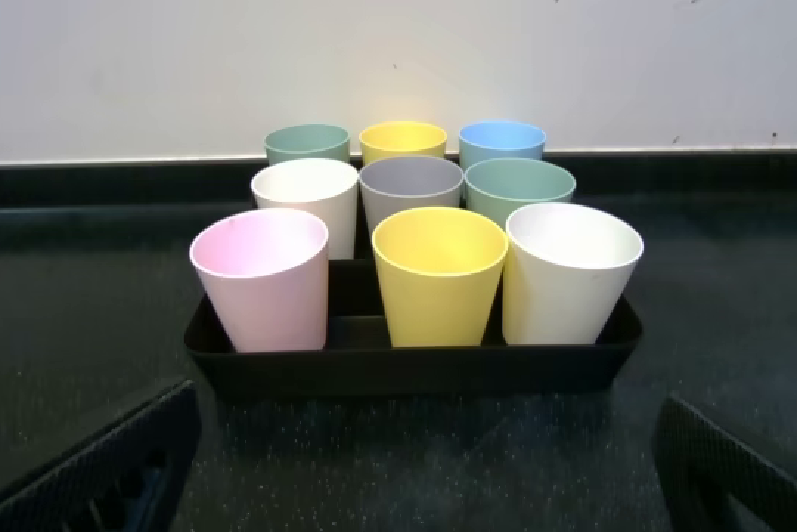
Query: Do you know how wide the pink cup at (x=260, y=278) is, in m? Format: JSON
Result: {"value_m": 0.067}
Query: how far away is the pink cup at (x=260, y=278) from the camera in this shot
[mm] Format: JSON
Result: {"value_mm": 243}
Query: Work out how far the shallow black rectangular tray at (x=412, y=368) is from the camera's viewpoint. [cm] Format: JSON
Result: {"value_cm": 27.4}
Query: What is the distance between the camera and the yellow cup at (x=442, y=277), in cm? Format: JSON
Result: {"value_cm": 24.0}
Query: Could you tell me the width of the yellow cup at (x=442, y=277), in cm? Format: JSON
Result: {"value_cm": 6.6}
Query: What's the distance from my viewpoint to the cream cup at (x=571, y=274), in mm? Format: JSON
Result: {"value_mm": 247}
